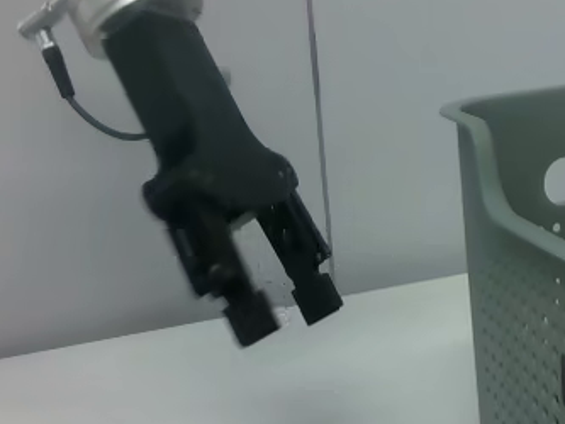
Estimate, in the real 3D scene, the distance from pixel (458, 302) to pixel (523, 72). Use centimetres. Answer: About 21.6 cm.
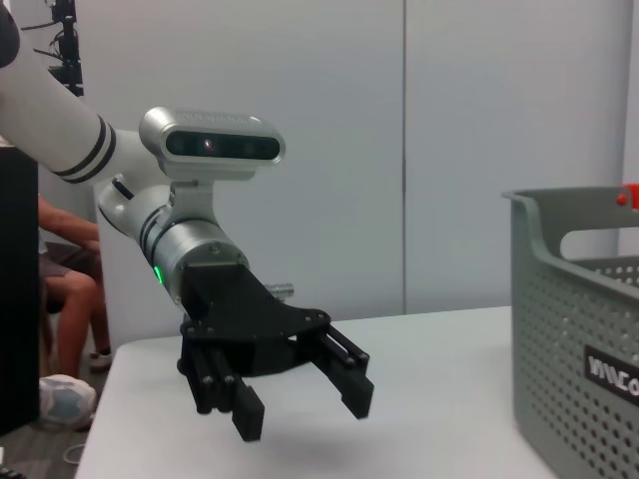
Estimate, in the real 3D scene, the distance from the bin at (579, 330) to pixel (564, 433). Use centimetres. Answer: About 8.0 cm.
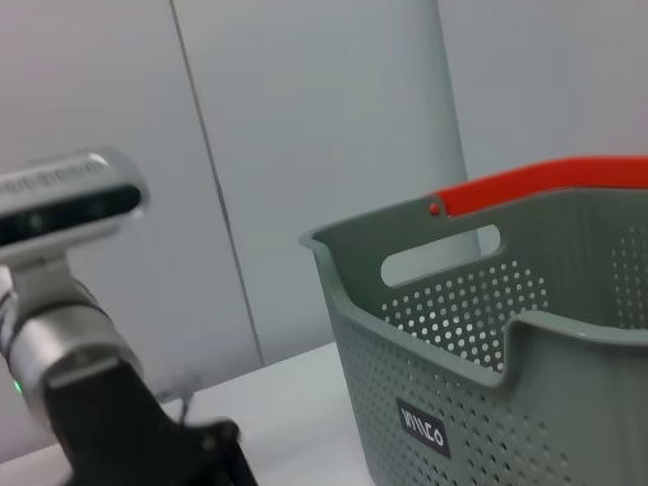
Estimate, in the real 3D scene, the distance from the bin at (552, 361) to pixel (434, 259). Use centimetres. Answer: About 69.1 cm.
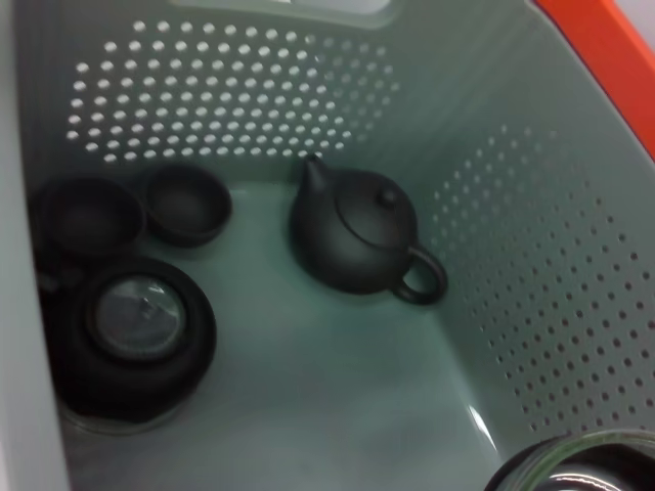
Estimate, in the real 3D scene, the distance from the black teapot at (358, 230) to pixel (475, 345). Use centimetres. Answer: About 10.2 cm.
